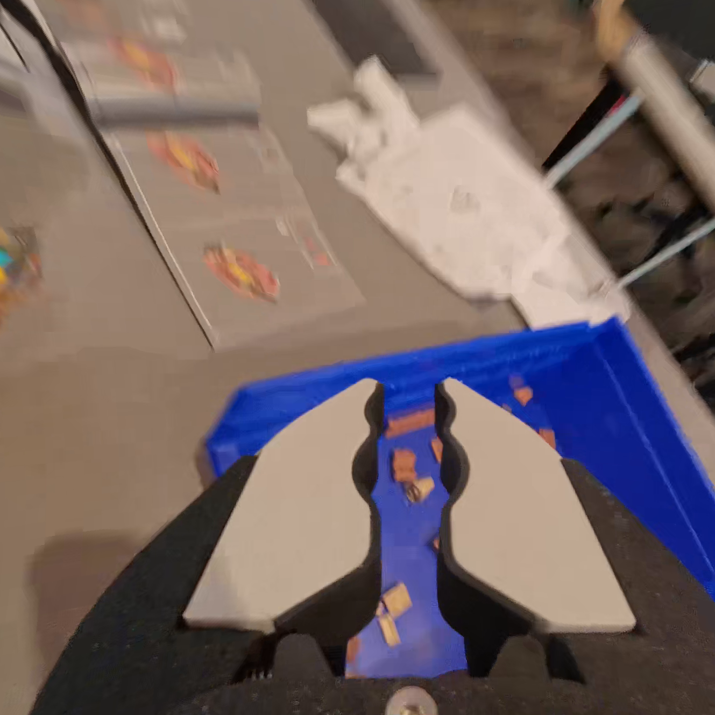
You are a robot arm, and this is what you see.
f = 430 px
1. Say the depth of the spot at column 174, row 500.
258 millimetres
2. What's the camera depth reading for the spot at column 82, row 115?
369 millimetres
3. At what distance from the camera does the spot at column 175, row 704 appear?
51 millimetres
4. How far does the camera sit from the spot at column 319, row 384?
216 millimetres
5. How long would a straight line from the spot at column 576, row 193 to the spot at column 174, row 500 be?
2489 millimetres
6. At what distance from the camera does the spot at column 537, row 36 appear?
2898 millimetres
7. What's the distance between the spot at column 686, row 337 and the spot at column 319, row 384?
2433 millimetres
